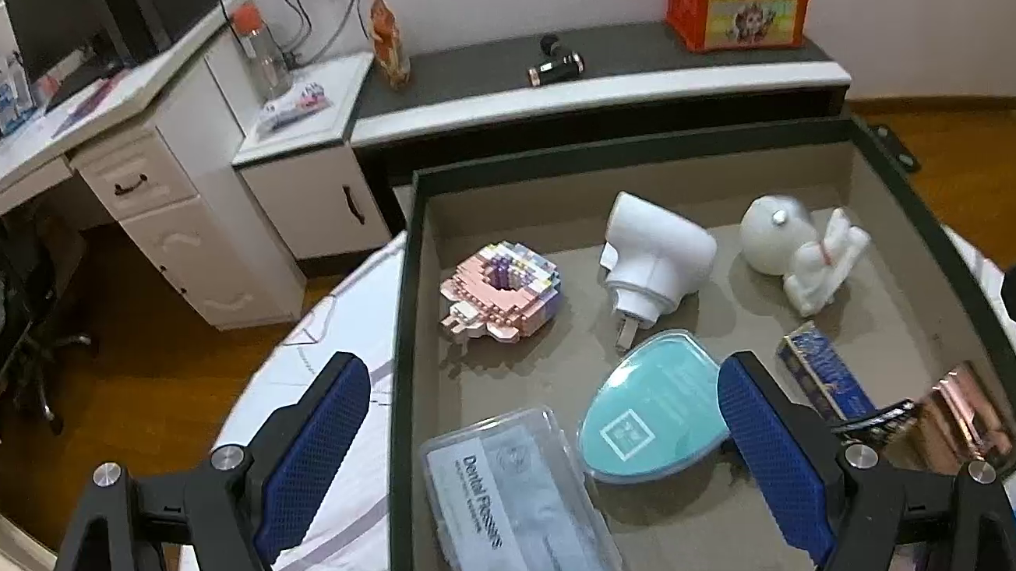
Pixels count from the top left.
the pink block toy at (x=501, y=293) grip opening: 0.063 metres.
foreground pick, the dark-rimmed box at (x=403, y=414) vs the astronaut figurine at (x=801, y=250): The dark-rimmed box.
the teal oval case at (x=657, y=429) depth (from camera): 0.171 metres.
